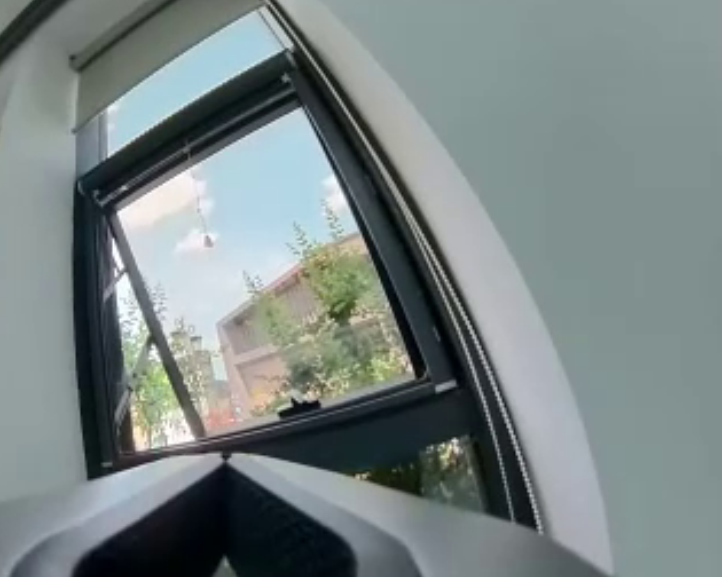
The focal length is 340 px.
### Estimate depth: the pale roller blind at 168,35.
about 0.836 m

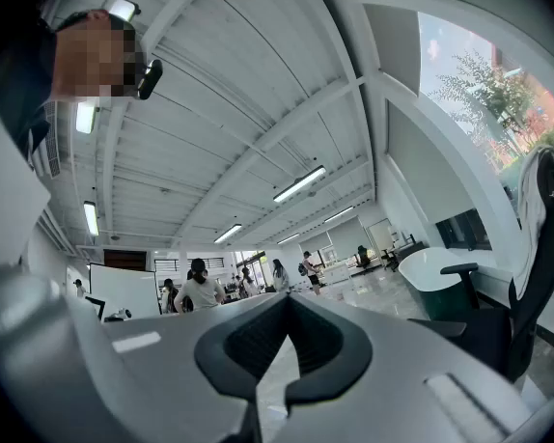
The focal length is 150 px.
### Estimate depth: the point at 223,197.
about 2.784 m

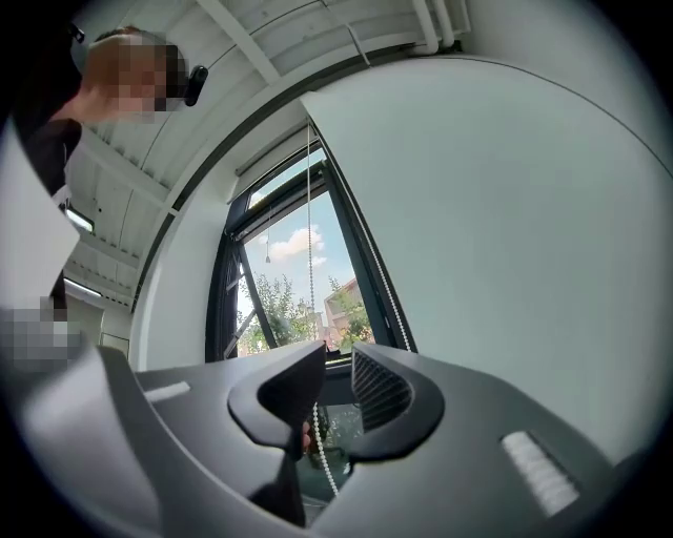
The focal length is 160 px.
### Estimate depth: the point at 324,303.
about 0.681 m

